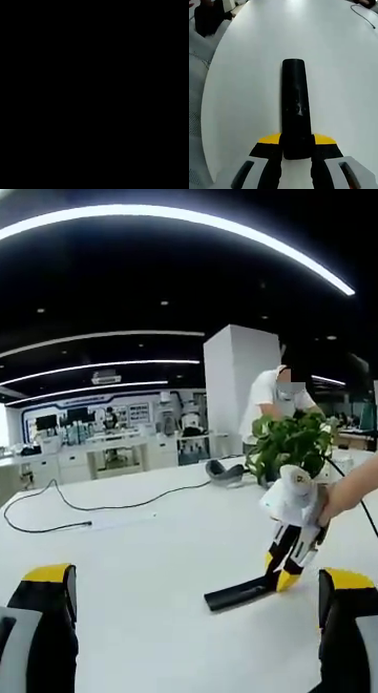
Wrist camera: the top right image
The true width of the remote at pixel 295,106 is 0.037 meters.
